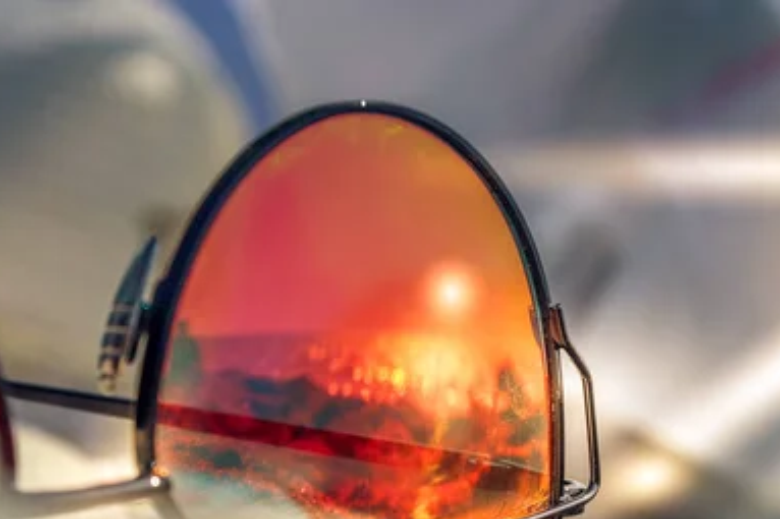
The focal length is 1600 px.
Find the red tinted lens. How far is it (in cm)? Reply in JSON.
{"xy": [363, 347], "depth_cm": 20.2}
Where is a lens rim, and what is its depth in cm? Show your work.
Location: (225, 194)
Endpoints: (176, 251), (546, 312)
Size in the image = sqrt((546 - 176)**2 + (312 - 251)**2) = 375 px
Real size ~ 4.2 cm
Depth = focal length * real size / size in the image = 1600 * 4.2 / 375 = 17.9 cm
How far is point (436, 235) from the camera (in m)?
0.205
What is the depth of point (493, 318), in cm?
20.6
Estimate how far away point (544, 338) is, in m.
0.205
